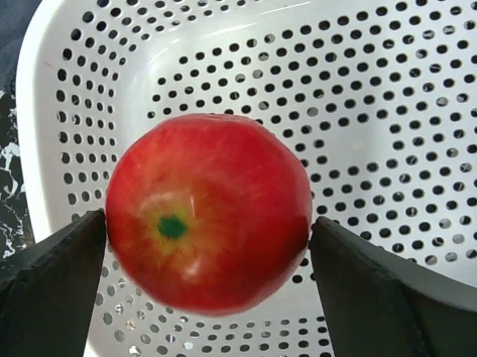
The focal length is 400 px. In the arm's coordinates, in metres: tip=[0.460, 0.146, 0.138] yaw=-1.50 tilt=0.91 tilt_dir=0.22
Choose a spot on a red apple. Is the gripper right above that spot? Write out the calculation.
Red apple: at (207, 213)
Going straight down, the gripper lands at: (204, 225)
Offset right in the picture ≈ 0.006 m
Offset up in the picture ≈ 0.007 m
Picture right, in the arm's axes = (cos(yaw), sin(yaw)) = (cos(-1.50), sin(-1.50)) = (0.071, -0.997)
Picture up, in the arm's axes = (-sin(yaw), cos(yaw)) = (0.997, 0.071)
Move = offset right × picture right + offset up × picture up = 0.006 × (0.071, -0.997) + 0.007 × (0.997, 0.071) = (0.007, -0.005) m
New position = tip + move = (0.460, 0.146) + (0.007, -0.005) = (0.467, 0.141) m
Length of the move = √(0.007² + (-0.005)²) = 0.009 m
Lined up (within 0.02 m)? 0.009 < 0.02, so yes
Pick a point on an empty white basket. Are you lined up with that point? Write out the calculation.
Empty white basket: at (386, 79)
Going straight down, the gripper lands at: (204, 225)
Offset right in the picture ≈ 0.094 m
Offset up in the picture ≈ 0.080 m
Picture right, in the arm's axes = (cos(yaw), sin(yaw)) = (cos(-1.50), sin(-1.50)) = (0.071, -0.997)
Picture up, in the arm's axes = (-sin(yaw), cos(yaw)) = (0.997, 0.071)
Move = offset right × picture right + offset up × picture up = 0.094 × (0.071, -0.997) + 0.080 × (0.997, 0.071) = (0.086, -0.088) m
New position = tip + move = (0.460, 0.146) + (0.086, -0.088) = (0.546, 0.058) m
Length of the move = √(0.086² + (-0.088)²) = 0.123 m
Lined up (within 0.02 m)? 0.123 ≥ 0.02, so no
